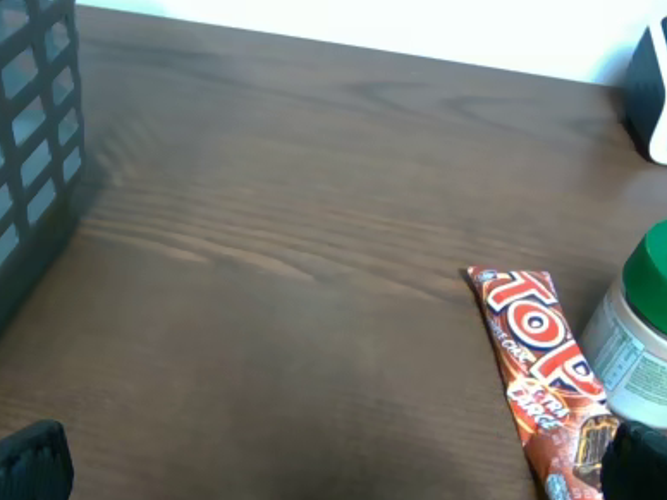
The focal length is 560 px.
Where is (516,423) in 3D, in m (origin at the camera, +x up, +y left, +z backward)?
(-0.083, -0.087, -0.266)

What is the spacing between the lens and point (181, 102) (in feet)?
1.497

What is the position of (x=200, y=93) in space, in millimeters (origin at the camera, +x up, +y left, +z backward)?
(131, 112, -470)

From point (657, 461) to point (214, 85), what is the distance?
46.5cm

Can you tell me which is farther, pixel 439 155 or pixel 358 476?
pixel 439 155

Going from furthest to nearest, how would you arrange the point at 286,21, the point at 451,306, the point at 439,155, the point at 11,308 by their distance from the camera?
the point at 286,21, the point at 439,155, the point at 451,306, the point at 11,308

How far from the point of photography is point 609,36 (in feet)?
1.842

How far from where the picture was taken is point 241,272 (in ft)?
1.051

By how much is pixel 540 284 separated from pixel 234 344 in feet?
0.557

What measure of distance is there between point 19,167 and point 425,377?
0.690ft

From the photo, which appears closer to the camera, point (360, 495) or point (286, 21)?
point (360, 495)

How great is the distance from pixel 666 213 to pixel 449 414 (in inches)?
10.56

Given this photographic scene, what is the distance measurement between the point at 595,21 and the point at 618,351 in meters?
0.419

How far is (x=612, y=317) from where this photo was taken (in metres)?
0.263

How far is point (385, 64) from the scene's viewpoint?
559 millimetres

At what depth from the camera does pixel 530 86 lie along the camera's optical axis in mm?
560

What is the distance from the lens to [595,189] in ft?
1.414

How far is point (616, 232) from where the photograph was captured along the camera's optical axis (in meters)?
0.392

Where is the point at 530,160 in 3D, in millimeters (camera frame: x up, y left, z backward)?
(72, -158, -451)

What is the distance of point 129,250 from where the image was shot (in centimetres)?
32.3

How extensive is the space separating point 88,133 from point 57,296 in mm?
162

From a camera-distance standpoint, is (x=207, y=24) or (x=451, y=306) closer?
(x=451, y=306)

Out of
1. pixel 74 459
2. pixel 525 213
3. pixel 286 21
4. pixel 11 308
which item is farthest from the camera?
pixel 286 21
